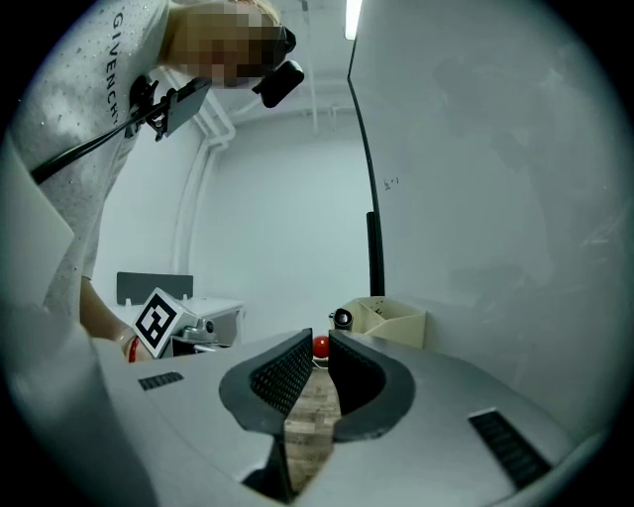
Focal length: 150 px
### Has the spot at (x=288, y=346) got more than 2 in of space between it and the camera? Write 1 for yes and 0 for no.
1

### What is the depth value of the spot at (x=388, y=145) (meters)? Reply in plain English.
The z-distance from the camera to the spot at (x=388, y=145) is 0.213 m.

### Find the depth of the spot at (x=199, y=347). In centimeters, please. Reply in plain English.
Along the camera's viewing axis, the spot at (x=199, y=347) is 13.5 cm out.

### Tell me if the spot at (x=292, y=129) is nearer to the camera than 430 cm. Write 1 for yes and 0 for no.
1

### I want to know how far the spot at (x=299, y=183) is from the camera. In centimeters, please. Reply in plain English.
Along the camera's viewing axis, the spot at (x=299, y=183) is 171.8 cm out.

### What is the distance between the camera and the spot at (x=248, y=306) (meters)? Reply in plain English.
The range from the camera to the spot at (x=248, y=306) is 1.598 m.

